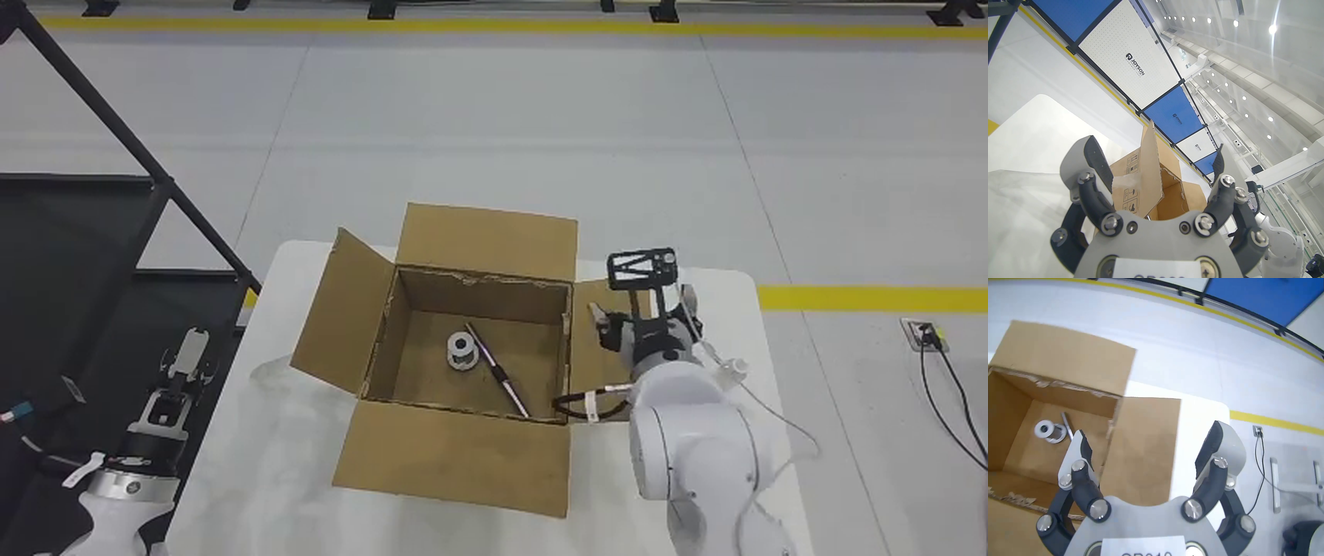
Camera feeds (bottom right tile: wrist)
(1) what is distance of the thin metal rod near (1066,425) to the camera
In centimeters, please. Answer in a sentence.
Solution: The distance from the camera to the thin metal rod near (1066,425) is 36.6cm.
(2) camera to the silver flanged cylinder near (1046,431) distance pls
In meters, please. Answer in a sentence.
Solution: The silver flanged cylinder near (1046,431) has a depth from the camera of 0.304m.
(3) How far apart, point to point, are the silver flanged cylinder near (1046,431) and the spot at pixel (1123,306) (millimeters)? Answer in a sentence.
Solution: The distance separating the silver flanged cylinder near (1046,431) and the spot at pixel (1123,306) is roughly 1722mm.
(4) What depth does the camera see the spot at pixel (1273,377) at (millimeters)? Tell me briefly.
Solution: The spot at pixel (1273,377) is at a depth of 1565mm.
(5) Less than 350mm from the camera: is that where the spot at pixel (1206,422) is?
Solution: no
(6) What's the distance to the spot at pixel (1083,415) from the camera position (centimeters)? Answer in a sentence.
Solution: The estimated depth of the spot at pixel (1083,415) from the camera is 38.7cm.
